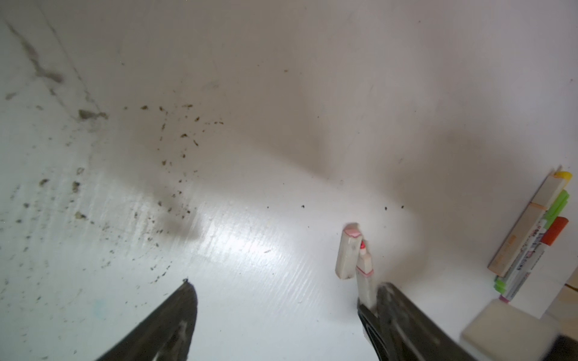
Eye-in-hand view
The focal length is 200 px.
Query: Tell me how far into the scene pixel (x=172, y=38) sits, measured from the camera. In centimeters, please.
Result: Depth: 8.9 cm.
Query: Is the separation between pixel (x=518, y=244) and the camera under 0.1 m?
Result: no
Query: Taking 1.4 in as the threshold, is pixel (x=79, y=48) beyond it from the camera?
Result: yes
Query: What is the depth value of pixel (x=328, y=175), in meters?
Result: Looks like 0.136 m.
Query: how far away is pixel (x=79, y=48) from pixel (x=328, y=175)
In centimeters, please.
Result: I'd say 13.3 cm.
